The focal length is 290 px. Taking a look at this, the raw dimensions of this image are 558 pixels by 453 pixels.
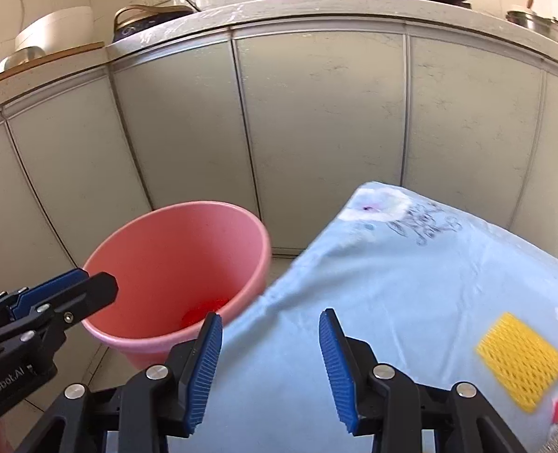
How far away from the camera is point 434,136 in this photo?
2.021 feet

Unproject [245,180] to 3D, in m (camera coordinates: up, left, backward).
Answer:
(0.132, 0.094, -0.804)

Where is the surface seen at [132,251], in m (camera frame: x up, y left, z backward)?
(-0.032, 0.199, -0.354)

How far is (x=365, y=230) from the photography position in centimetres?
28.9

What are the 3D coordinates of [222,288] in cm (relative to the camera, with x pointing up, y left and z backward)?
(-9.6, 8.7, -43.2)

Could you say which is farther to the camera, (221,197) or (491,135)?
(221,197)

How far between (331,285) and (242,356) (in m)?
0.100

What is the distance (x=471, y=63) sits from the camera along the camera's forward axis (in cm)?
47.9

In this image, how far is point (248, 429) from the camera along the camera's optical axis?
0.508 ft

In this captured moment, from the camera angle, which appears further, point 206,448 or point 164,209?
point 164,209

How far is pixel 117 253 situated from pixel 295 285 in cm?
24.4

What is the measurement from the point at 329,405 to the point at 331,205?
66.9 centimetres

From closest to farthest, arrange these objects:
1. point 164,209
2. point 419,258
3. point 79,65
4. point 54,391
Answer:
1. point 419,258
2. point 164,209
3. point 54,391
4. point 79,65

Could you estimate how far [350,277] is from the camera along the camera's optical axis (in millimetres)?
255

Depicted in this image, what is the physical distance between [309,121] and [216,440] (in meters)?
0.668

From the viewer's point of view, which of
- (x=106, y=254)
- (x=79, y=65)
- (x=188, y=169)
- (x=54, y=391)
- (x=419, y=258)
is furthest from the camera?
(x=188, y=169)

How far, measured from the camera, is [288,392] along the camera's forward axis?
0.177 m

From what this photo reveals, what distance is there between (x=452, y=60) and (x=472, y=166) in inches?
11.29

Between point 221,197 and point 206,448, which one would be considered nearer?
point 206,448

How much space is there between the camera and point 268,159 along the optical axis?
75.5 centimetres

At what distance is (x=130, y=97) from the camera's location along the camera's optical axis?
0.695m

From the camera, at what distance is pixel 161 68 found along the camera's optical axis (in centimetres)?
63.5

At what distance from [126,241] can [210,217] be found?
121 millimetres
